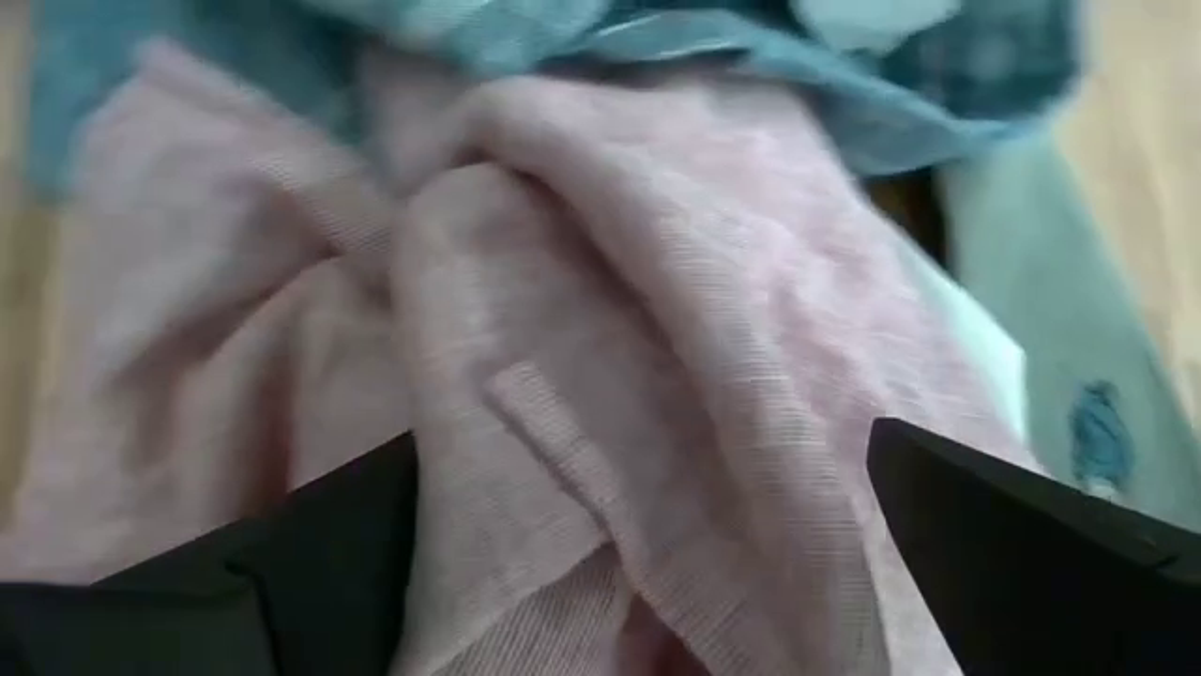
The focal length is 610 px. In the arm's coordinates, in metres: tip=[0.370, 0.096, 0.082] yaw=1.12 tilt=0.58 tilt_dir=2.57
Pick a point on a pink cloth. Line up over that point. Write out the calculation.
Pink cloth: pixel (682, 400)
Going straight down, the gripper lands at: (672, 440)
Offset right in the picture ≈ 0.002 m
Offset up in the picture ≈ 0.008 m
Picture right, in the arm's axes = (cos(yaw), sin(yaw)) = (cos(1.12), sin(1.12)) = (0.436, 0.900)
Picture up, in the arm's axes = (-sin(yaw), cos(yaw)) = (-0.900, 0.436)
Move = offset right × picture right + offset up × picture up = 0.002 × (0.436, 0.900) + 0.008 × (-0.900, 0.436) = (-0.006, 0.005) m
Target = tip + move = (0.370, 0.096) + (-0.006, 0.005) = (0.364, 0.101) m
Distance to move = √((-0.006)² + 0.005²) = 0.008 m
Lined up already (within 0.02 m)? 0.008 < 0.02, so yes
